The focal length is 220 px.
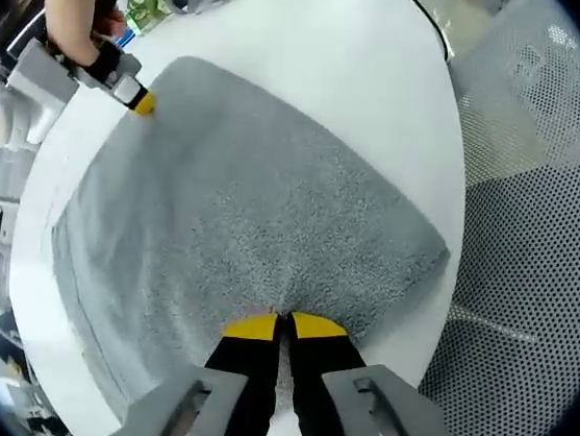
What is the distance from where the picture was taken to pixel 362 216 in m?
0.122

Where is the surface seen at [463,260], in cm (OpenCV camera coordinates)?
(11.8, 2.9, 11.3)

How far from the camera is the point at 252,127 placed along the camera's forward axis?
152mm

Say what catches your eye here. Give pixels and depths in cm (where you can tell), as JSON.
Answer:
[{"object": "grey towel", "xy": [238, 220], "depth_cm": 13.6}, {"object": "white table", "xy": [333, 64], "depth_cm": 17.4}, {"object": "black cable", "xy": [421, 6]}]

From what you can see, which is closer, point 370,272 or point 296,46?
point 370,272

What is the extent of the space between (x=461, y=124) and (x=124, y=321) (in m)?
0.345

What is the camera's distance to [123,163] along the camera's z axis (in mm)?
183

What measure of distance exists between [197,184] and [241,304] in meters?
0.090

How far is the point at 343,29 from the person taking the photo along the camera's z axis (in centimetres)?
19.3

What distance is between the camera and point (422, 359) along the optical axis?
101 millimetres

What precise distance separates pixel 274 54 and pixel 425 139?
17.6cm

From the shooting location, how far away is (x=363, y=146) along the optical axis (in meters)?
0.144

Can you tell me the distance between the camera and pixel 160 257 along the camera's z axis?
5.43 inches

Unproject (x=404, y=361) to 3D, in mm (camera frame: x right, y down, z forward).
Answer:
(71, 90, 103)

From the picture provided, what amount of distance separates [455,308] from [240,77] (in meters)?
0.264

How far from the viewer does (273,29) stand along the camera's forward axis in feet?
0.698

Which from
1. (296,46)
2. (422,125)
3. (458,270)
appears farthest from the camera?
(296,46)

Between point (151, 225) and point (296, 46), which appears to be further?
point (296, 46)
